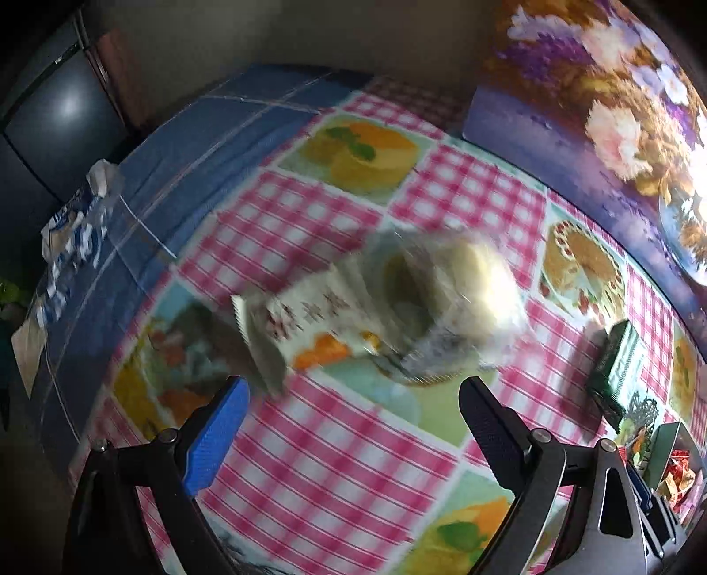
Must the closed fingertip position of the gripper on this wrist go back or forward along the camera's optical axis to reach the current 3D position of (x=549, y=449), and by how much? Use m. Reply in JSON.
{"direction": "back", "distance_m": 0.073}

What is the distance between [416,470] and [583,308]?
0.599ft

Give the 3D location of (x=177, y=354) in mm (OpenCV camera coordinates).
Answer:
(-126, 37, 164)

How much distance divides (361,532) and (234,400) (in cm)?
11.6

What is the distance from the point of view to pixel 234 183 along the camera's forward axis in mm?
220

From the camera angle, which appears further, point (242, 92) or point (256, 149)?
point (242, 92)

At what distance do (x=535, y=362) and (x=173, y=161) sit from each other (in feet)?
1.382

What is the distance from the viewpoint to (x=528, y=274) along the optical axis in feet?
0.578

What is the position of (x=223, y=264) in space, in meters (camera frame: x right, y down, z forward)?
(-0.098, -0.030, 0.188)

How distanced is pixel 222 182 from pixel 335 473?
26.1 centimetres

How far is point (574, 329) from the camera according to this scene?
6.25 inches

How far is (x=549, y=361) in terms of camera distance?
0.501 feet

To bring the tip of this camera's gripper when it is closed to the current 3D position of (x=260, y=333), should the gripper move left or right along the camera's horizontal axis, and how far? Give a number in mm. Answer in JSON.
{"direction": "left", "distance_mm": 53}

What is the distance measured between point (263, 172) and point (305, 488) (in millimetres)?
255

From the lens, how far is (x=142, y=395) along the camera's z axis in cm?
15.3

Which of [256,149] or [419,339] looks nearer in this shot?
[419,339]

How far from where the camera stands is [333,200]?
20.5 centimetres

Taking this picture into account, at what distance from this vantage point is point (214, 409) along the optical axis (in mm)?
82

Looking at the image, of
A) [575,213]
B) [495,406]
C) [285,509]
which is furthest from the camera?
[575,213]

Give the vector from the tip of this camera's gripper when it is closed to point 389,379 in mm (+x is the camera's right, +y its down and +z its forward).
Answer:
(22, 10, 25)

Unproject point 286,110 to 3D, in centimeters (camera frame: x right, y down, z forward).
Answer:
(-8.2, -24.0, 26.7)

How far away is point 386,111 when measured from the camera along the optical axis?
256mm

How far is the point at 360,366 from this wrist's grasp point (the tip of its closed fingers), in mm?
29

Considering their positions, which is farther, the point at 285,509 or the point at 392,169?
the point at 392,169

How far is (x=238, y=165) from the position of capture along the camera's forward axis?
9.05 inches

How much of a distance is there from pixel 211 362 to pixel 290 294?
73 millimetres

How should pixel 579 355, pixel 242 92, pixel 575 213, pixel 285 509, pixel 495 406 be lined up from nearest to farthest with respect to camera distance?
pixel 495 406 → pixel 285 509 → pixel 579 355 → pixel 575 213 → pixel 242 92
